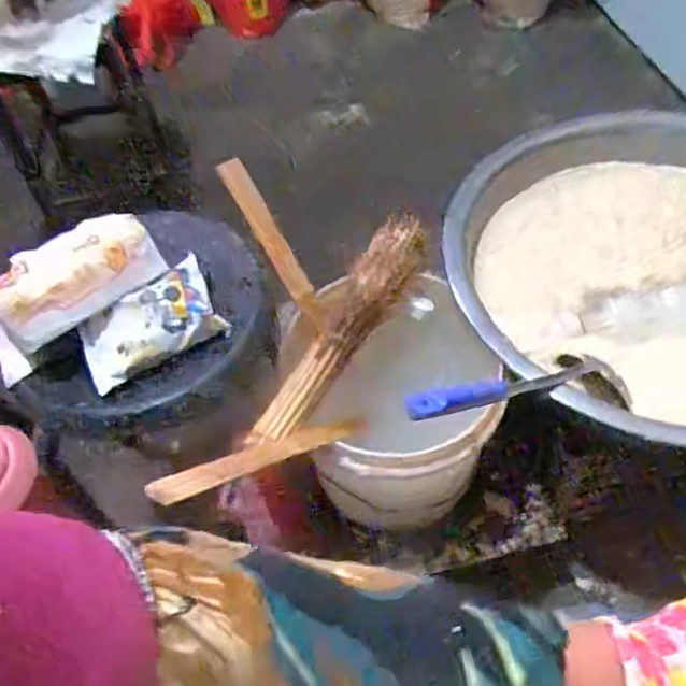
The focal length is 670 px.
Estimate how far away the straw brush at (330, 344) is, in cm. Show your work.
Opposite edges: (419, 221), (261, 444)
Physical size across the line of sight ~ 30.4 cm
Apparent size = sqrt((419 - 261)**2 + (444 - 221)**2) = 273 px
Distance from the camera = focal length * physical size / apparent size = 670 * 30.4 / 273 = 74.6 cm
